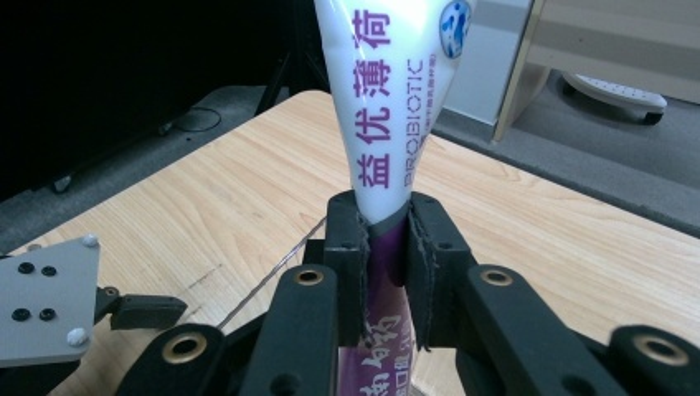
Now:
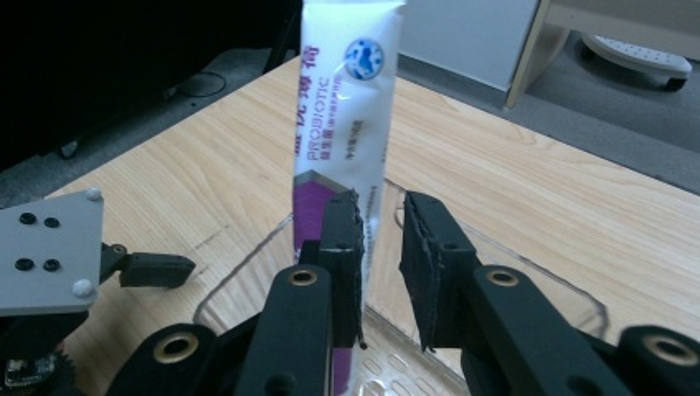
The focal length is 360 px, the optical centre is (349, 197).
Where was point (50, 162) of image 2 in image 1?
[42, 197]
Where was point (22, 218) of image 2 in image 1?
[20, 268]
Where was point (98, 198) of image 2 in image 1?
[95, 245]
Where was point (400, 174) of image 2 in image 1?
hidden
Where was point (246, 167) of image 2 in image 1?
[240, 206]
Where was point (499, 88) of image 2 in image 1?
[487, 122]
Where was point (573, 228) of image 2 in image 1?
[559, 263]
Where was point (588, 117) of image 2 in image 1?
[573, 150]
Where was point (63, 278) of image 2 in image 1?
[58, 327]
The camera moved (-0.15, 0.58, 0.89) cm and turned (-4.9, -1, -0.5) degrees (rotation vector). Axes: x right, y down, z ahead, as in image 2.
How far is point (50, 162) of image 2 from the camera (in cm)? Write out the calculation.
Same point in image 1: (42, 197)
Lens distortion: small
Corrected for the turn = (42, 197) rotated by (4.9, 1, 0.5) degrees = (52, 164)
Shift in x = 52 - 50 = 2 px, too small to triangulate
Depth ≈ 120.1 cm
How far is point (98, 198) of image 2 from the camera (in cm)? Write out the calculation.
Same point in image 1: (95, 245)
Lens distortion: small
Corrected for the turn = (95, 245) rotated by (4.9, 1, 0.5) degrees = (106, 211)
Shift in y = 211 - 198 = 13 px
Pixels from centre = 211 - 197 = 14 px
Depth = (focal length * move down - pixels from centre * move ahead) / shift = (360 * 0.58 - 14 * 0.89) / 13 = (208.8 - 12.46) / 13 = 196.34 / 13 = 15.1 cm
